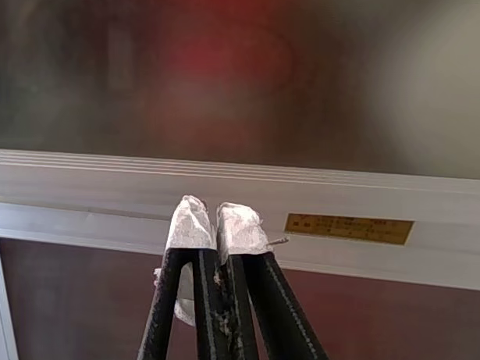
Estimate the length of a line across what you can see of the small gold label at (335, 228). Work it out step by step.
Physical span: about 9.0 cm
Edges: (285, 225), (410, 233)
Span in the image = sqrt((410 - 285)^2 + (233 - 225)^2) = 125 px
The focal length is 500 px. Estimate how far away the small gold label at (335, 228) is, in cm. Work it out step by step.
Depth = focal length * physical span / span in the image = 500 * 9.0 / 125 = 36.0 cm
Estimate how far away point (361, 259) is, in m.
0.38
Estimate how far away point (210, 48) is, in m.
0.32
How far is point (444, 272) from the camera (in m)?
0.38
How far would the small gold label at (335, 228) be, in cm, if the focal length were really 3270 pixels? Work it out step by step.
Depth = focal length * physical span / span in the image = 3270 * 9.0 / 125 = 235.4 cm
